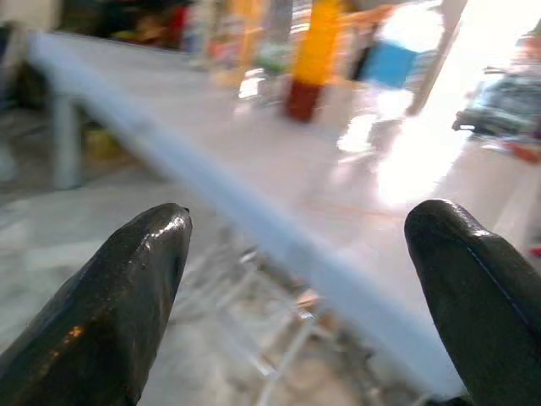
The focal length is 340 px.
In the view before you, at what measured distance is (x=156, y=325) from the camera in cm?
7.7

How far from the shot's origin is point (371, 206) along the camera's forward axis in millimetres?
363

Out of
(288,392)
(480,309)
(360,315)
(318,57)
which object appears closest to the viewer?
(480,309)

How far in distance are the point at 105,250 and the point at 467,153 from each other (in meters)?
0.819

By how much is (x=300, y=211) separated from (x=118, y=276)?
0.256 metres

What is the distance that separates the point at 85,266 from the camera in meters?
0.065

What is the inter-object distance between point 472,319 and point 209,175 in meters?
0.328

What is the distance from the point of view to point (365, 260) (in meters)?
0.273

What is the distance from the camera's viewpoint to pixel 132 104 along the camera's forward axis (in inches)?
17.99

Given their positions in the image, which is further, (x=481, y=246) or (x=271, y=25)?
(x=271, y=25)

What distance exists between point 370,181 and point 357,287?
191 millimetres

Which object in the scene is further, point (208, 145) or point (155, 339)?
point (208, 145)

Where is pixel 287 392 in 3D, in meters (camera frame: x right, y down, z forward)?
(0.048, 0.517, 0.907)

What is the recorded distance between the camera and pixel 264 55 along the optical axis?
0.591 metres

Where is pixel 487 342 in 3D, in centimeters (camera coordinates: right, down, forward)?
(4.3, 2.8, 6.7)

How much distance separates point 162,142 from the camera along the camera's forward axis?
16.83 inches

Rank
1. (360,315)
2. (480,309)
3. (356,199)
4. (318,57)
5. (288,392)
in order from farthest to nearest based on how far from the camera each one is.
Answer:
(288,392)
(318,57)
(356,199)
(360,315)
(480,309)

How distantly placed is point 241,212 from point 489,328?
0.293m

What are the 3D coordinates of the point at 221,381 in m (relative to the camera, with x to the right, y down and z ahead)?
(-0.128, 0.478, 0.890)

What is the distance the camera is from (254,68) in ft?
2.007

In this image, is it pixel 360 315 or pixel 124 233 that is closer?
pixel 124 233

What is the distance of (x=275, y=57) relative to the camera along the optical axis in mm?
576

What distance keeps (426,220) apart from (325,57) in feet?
1.528
